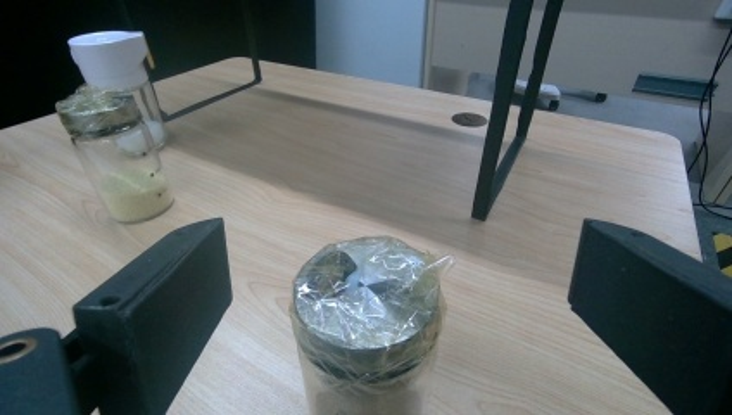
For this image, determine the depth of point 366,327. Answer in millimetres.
89
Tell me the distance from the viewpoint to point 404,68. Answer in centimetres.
183.5
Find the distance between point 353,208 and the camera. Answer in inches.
15.6
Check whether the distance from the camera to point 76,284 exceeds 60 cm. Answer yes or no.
No
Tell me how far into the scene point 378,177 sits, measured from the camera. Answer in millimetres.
450
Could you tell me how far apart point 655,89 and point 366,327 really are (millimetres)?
1680
